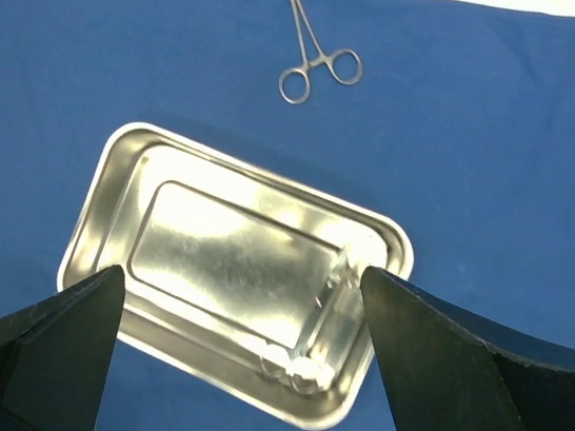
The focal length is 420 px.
In the pointing direction, the distance still to close between the jaws and the tray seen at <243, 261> is 0.11 meters.
Relative to the jaws, the side-to-side position of the cloth seen at <452, 141> is 0.16 meters to the right.
In the pointing direction, the distance still to close between the jaws and the cloth seen at <452, 141> is 0.17 meters.
